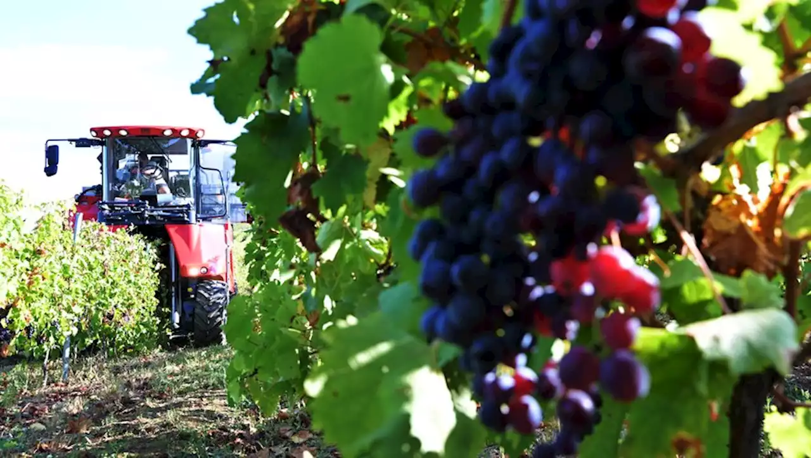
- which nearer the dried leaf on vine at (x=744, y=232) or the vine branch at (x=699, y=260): The vine branch.
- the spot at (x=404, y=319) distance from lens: 52.0cm.
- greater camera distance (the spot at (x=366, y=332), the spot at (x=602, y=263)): The spot at (x=366, y=332).
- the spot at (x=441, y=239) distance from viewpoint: 47.9cm.
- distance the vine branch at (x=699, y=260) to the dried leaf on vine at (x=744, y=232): 10.2cm.
